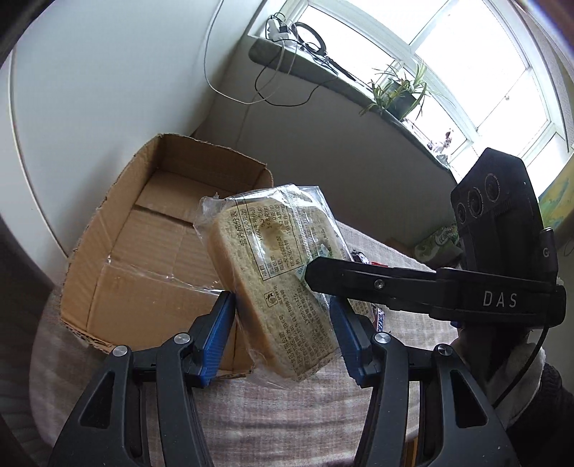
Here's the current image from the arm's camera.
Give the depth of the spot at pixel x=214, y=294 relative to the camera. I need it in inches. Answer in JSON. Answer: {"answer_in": 8.7}
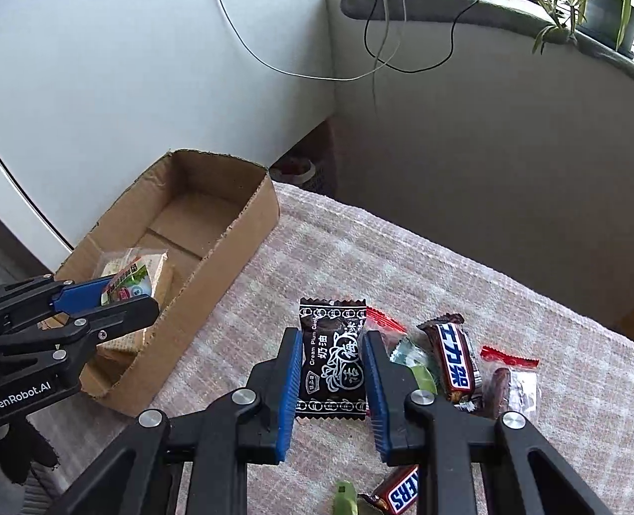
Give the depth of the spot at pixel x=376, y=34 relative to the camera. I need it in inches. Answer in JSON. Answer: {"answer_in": 18.4}
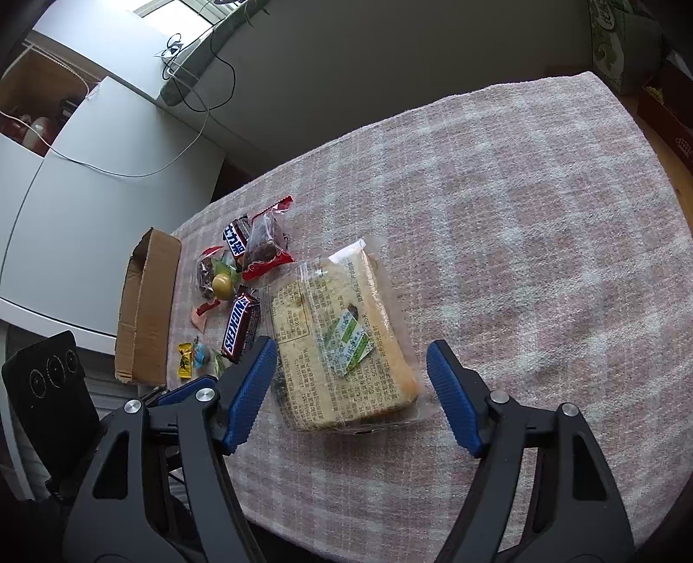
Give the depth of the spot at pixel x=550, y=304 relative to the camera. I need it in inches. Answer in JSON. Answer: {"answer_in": 4.7}
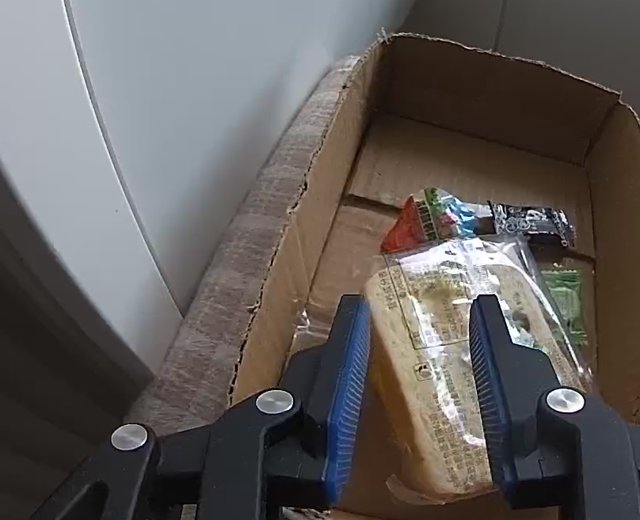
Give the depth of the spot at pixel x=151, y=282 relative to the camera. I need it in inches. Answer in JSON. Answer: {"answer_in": 8.0}
